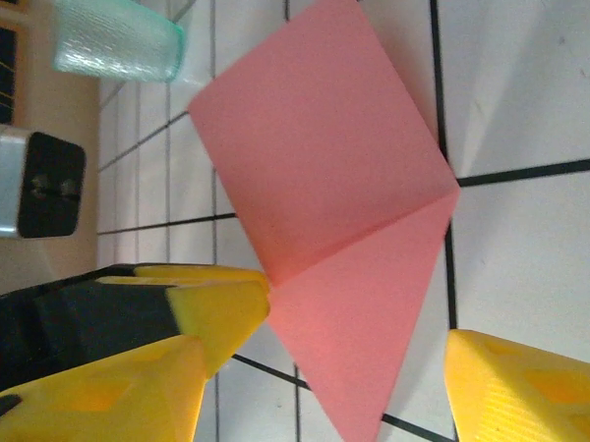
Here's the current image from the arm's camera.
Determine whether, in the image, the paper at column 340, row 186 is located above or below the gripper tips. above
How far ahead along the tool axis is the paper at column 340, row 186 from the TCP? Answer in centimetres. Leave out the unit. 9.1
